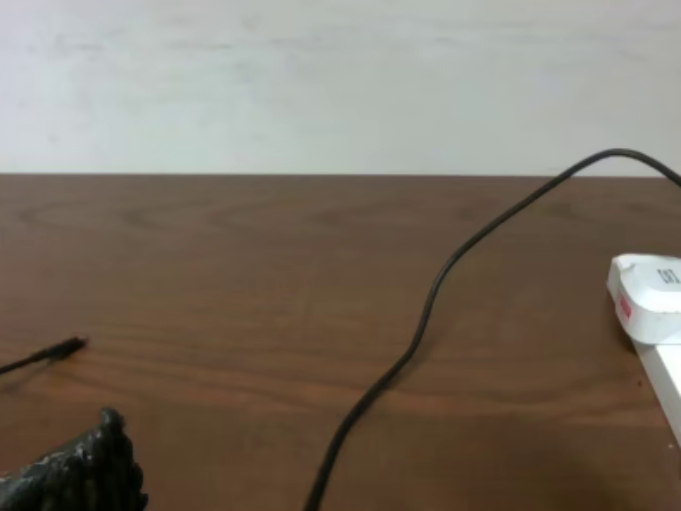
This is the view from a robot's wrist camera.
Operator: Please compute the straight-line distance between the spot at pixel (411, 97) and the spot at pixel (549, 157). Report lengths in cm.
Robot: About 16.4 centimetres, straight-line.
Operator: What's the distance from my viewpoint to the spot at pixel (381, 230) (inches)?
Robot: Close to 19.9 inches.
